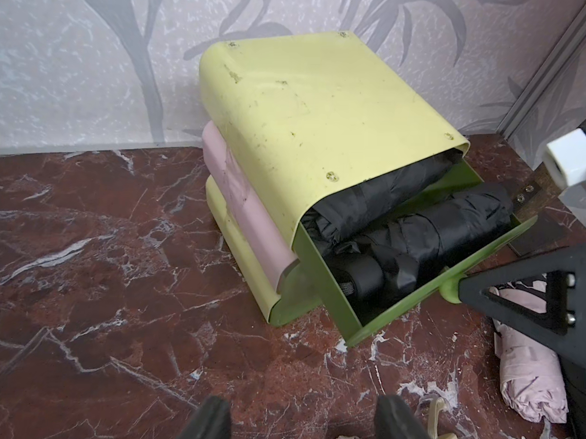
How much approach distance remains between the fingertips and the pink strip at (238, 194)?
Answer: 24.2 centimetres.
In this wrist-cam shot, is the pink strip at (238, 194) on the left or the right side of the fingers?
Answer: Left.
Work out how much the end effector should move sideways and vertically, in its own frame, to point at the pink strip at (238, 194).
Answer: 6.5 centimetres to the left, 2.6 centimetres down.
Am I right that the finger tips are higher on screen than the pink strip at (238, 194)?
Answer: No.
